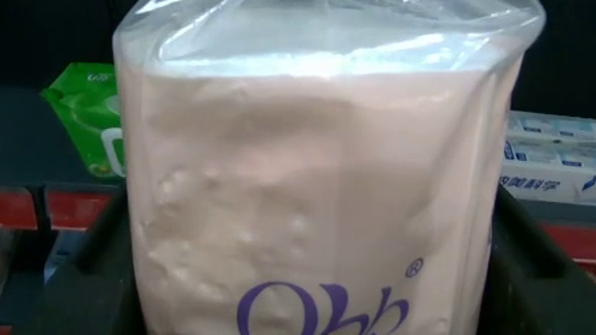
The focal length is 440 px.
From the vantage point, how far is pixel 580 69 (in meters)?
0.660

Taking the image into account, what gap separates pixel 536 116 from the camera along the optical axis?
1.573ft

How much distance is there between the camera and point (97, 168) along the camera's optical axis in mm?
389

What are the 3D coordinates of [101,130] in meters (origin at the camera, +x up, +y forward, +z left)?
(0.030, 0.343, 0.160)

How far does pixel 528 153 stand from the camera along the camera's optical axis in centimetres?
43.8

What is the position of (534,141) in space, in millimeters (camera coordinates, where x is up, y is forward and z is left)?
(26, 451, -234)

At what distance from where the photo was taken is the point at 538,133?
459 millimetres

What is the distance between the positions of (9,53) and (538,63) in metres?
0.718

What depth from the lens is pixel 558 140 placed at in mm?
458

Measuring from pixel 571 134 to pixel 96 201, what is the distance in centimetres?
48.0

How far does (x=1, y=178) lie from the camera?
0.400 metres

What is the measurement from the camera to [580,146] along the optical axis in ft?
1.493

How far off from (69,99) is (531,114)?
45.4 cm

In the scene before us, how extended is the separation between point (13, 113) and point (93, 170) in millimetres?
153
